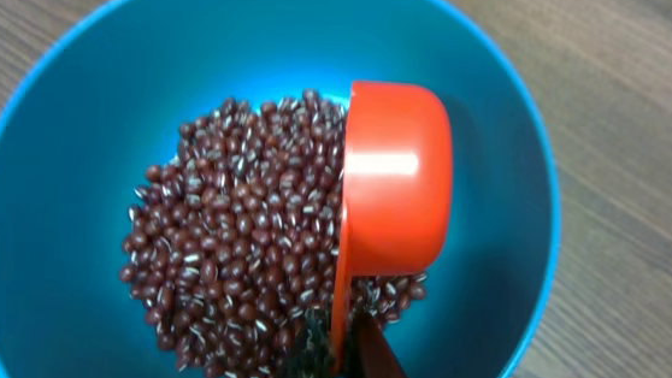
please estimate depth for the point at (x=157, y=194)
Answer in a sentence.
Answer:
The distance from the camera to the point at (x=157, y=194) is 16.3 cm.
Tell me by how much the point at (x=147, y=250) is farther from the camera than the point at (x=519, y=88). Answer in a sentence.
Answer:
Taking the point at (x=519, y=88) as the reference, the point at (x=147, y=250) is farther away by 3.2 cm.
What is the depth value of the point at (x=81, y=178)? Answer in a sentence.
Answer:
The point at (x=81, y=178) appears at a camera distance of 14.3 cm.
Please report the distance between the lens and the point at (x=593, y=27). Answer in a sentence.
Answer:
In camera coordinates, the point at (x=593, y=27) has a depth of 26.5 cm.
